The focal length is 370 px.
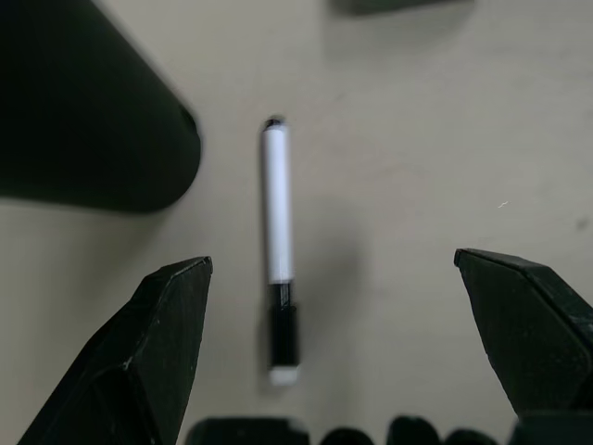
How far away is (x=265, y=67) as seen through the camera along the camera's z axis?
6.36 inches

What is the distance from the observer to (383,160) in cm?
15.5

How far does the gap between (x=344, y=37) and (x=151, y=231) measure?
12.2 cm

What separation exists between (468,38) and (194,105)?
124 millimetres

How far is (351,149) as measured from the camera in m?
0.16

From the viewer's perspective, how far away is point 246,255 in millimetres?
158

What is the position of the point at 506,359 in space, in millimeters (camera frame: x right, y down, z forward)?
(47, 30, 81)

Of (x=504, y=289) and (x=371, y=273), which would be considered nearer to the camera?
(x=504, y=289)

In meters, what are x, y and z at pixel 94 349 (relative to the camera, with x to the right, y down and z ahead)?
(-0.035, 0.022, 0.062)

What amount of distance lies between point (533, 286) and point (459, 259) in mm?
30

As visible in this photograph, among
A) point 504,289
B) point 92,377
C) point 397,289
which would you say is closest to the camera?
point 92,377

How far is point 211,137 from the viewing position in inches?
6.40

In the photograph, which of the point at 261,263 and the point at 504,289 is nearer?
the point at 504,289

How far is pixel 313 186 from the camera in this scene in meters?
0.16

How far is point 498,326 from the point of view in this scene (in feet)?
0.28

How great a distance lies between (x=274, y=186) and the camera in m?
0.15

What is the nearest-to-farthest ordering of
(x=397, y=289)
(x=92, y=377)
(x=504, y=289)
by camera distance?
(x=92, y=377), (x=504, y=289), (x=397, y=289)

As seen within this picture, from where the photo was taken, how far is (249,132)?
16.1 centimetres

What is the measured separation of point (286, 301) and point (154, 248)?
0.06 metres

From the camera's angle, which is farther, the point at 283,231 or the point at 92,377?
the point at 283,231

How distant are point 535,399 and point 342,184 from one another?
10.3 cm

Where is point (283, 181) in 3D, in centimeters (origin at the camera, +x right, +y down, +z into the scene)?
(-0.6, -1.8, 15.4)
